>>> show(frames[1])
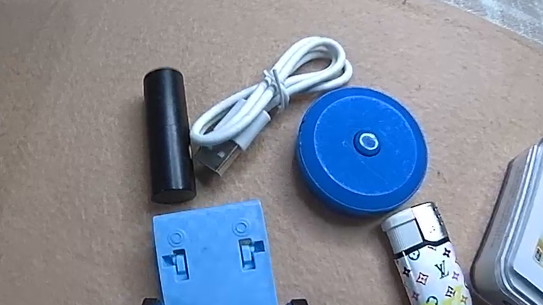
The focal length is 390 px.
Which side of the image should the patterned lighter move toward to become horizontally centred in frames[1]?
left
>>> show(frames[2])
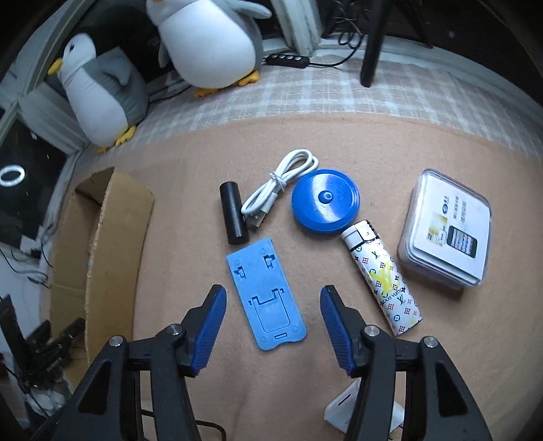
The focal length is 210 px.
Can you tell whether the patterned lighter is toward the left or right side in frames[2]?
right
